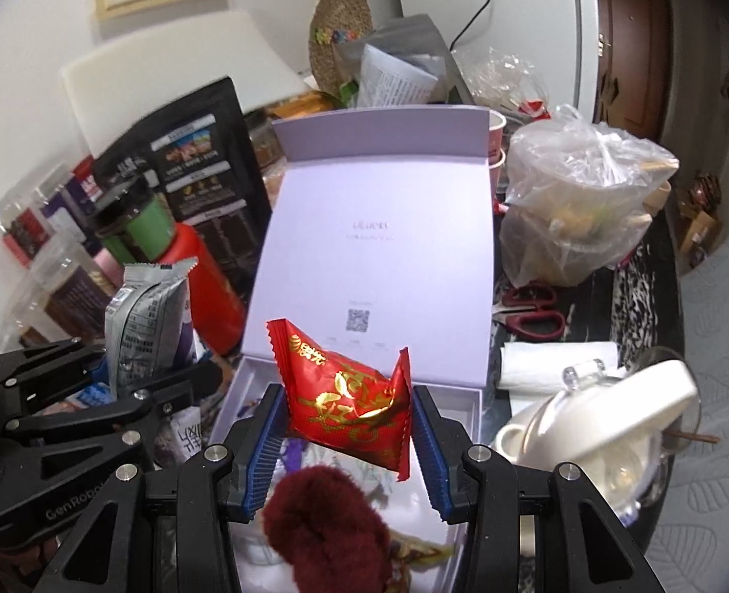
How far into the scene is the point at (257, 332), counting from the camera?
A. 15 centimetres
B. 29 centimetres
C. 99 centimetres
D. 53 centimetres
B.

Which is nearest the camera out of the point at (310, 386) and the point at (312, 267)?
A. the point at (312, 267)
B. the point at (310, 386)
B.

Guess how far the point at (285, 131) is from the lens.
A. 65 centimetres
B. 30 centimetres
B.

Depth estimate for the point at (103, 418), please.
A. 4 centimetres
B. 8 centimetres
B.

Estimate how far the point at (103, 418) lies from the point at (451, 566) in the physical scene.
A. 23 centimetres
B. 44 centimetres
A.

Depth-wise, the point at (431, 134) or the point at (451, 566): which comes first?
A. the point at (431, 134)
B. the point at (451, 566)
B.

